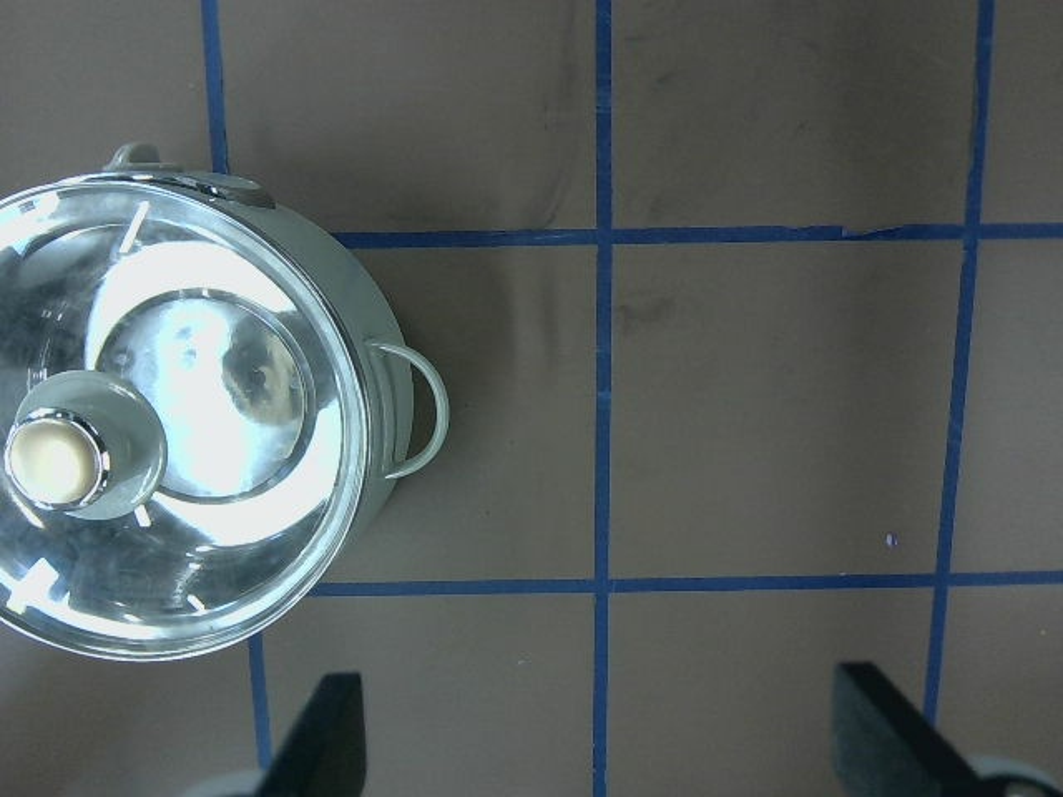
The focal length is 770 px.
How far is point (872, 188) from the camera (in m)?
0.486
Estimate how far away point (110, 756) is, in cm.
55.5
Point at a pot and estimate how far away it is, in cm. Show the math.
Pixel: (208, 377)
Opposite edges: (224, 175), (224, 646)
Apparent span = 646 − 175 = 471 px
Actual span ≈ 24.4 cm
Depth = focal length × actual span / apparent span = 770 × 24.4 / 471 = 39.9 cm
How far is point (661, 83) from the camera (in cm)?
47.4
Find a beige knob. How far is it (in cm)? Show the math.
Pixel: (53, 457)
Opposite edges: (48, 417), (61, 506)
Apparent span = √((61 − 48)² + (506 − 417)²) = 90 px
Actual span ≈ 3.9 cm
Depth = focal length × actual span / apparent span = 770 × 3.9 / 90 = 33.4 cm
